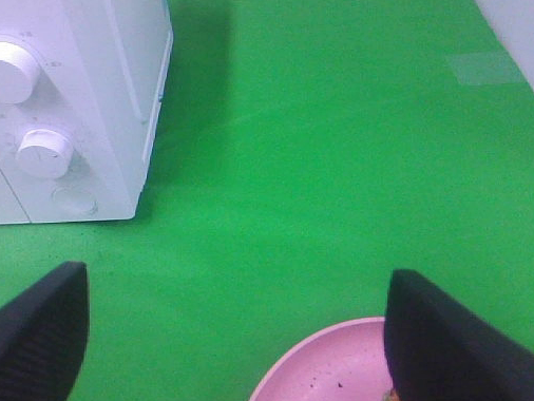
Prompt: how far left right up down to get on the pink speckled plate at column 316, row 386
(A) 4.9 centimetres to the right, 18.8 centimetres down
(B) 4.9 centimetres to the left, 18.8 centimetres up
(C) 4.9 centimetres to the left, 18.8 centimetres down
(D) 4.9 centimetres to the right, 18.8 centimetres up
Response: A

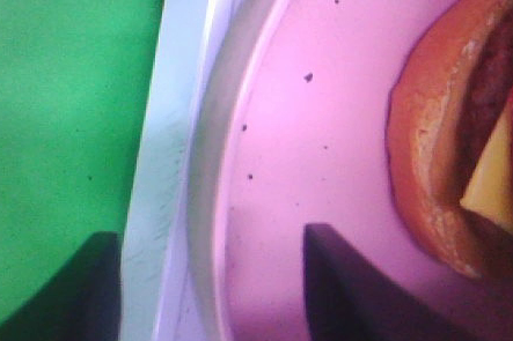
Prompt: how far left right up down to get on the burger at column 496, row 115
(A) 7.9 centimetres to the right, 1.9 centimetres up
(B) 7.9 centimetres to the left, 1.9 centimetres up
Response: A

